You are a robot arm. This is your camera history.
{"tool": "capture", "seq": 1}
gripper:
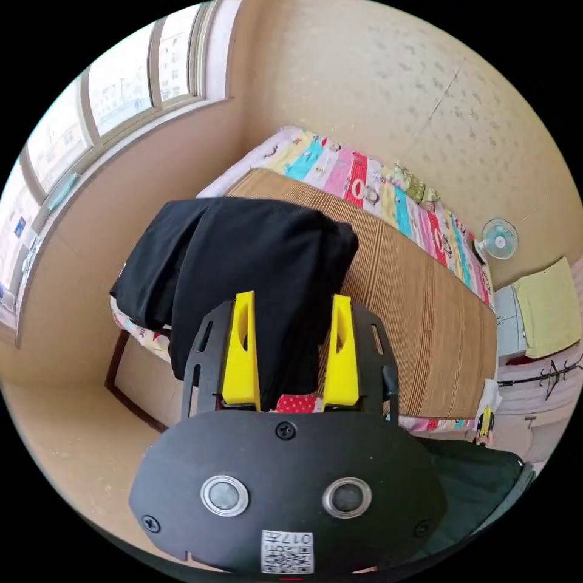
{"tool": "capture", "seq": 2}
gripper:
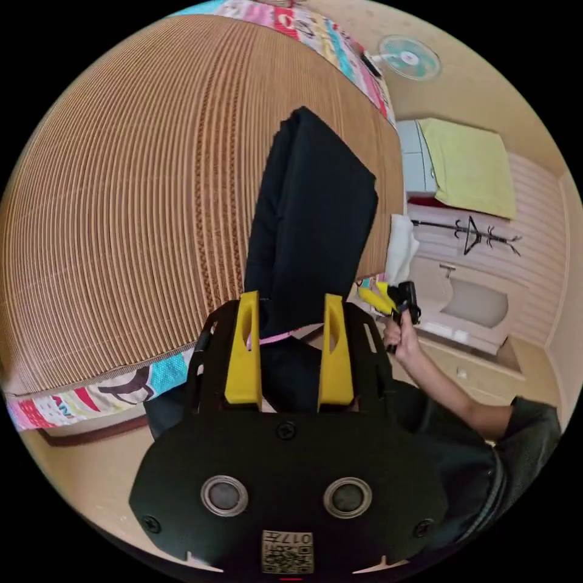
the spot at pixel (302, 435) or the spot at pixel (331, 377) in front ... The spot at pixel (302, 435)
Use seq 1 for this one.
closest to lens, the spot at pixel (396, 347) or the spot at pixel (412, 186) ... The spot at pixel (396, 347)
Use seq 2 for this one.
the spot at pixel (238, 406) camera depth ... 6.1 cm
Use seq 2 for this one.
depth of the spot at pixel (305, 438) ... 4.4 cm
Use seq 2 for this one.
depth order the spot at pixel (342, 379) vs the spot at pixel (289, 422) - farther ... The spot at pixel (342, 379)
